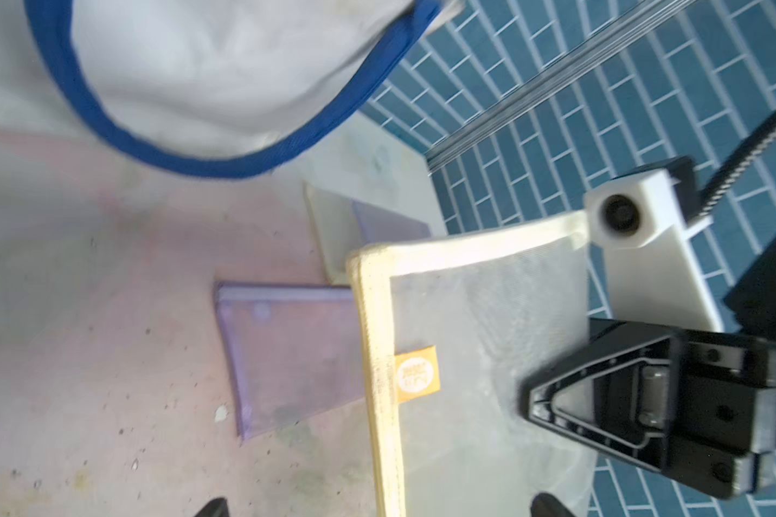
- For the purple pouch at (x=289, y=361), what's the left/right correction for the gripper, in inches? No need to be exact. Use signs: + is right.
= -3
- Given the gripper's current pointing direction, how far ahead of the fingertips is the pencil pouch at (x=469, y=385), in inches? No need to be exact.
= 2
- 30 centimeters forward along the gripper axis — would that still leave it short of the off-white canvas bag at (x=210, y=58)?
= No.
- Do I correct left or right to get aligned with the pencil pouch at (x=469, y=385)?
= right
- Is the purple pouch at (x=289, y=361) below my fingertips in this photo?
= No.
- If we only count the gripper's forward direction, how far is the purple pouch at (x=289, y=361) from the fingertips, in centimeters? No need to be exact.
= 21
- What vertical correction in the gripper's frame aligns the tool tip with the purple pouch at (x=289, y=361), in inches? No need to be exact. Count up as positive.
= -4
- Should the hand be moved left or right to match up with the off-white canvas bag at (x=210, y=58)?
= left
